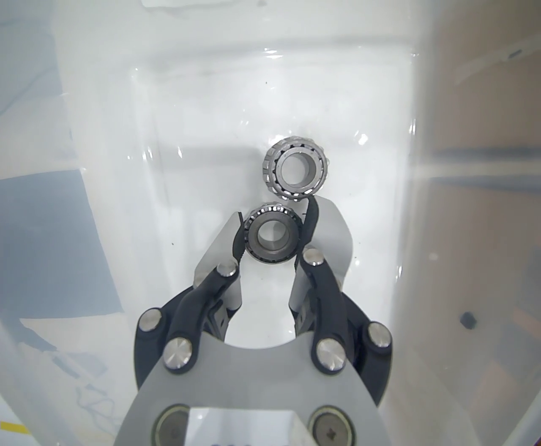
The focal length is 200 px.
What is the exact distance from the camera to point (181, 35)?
0.108 m

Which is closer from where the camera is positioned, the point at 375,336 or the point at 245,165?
the point at 375,336

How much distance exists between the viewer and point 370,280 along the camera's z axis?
15.1 centimetres

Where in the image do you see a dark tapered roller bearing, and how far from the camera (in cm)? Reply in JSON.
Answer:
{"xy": [273, 237], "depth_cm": 12.8}

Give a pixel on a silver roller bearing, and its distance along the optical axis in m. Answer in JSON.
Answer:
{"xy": [276, 169], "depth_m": 0.114}

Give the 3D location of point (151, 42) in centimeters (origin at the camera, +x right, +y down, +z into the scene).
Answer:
(-6.4, -10.0, 10.9)

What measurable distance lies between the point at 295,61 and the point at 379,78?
0.168ft

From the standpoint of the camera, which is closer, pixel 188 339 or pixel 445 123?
pixel 188 339

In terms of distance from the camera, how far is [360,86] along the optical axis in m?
0.115

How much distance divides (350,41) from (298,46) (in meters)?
0.030

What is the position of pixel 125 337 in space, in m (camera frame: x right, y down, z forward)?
(-0.115, 0.100, 0.163)

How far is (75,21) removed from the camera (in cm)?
10.4

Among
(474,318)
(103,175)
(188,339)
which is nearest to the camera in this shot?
(188,339)

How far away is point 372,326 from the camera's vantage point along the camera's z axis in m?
0.070

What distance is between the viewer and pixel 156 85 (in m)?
0.115

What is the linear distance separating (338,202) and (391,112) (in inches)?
2.51

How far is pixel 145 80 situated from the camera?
0.114 m

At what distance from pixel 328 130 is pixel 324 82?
0.027 meters

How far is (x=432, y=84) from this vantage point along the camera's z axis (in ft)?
0.351
